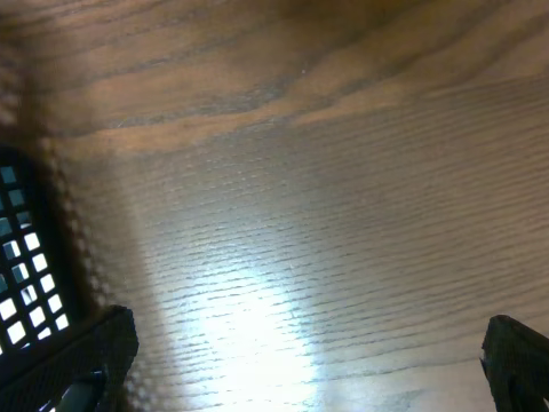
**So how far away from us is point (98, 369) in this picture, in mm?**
Around 86 millimeters

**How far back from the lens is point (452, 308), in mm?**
Around 219 millimeters

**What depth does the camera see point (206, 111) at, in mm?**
Around 212 millimeters

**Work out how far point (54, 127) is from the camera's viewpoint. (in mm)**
Around 223 millimeters

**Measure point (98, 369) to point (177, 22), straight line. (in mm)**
Around 180 millimeters

